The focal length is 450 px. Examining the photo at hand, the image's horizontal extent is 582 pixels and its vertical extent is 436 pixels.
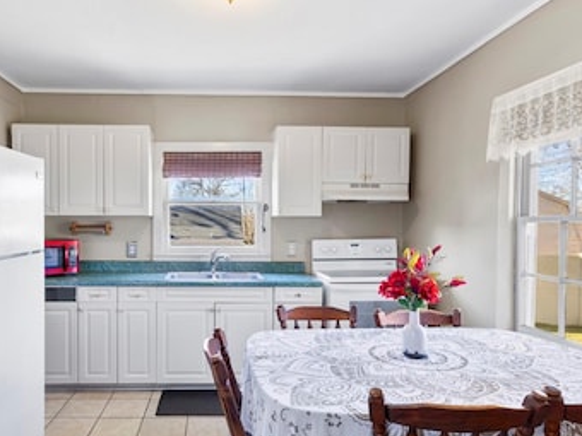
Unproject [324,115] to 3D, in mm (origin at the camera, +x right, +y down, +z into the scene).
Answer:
(252, -918, 4204)

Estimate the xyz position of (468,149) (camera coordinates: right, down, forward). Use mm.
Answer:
(1135, -453, 3301)

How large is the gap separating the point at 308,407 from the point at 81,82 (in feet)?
10.8

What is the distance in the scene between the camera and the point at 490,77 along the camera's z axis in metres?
3.06

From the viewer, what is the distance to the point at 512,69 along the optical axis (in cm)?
285

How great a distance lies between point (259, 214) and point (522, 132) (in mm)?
2096

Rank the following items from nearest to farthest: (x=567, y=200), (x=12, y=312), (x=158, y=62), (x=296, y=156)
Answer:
(x=12, y=312) → (x=567, y=200) → (x=158, y=62) → (x=296, y=156)

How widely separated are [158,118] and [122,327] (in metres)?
1.83

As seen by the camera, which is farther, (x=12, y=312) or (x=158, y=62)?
(x=158, y=62)

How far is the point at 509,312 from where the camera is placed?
9.42ft

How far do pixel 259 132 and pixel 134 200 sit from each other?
1267 mm

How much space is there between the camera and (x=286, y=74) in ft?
11.9

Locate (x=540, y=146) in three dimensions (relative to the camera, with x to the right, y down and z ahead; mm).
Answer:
(1225, -362, 2581)

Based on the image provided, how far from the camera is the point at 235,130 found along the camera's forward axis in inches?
159

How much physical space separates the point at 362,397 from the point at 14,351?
1.58 m

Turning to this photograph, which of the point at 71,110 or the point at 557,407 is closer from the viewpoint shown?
the point at 557,407

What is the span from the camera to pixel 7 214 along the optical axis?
184 centimetres

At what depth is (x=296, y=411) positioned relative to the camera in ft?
4.44

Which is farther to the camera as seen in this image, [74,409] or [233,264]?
[233,264]

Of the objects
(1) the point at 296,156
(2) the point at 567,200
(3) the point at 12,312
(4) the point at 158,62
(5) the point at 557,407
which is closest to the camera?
(5) the point at 557,407

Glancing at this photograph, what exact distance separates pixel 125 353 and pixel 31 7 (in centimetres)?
240

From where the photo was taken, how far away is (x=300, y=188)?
3909 millimetres

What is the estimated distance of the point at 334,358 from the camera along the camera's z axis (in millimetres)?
1944
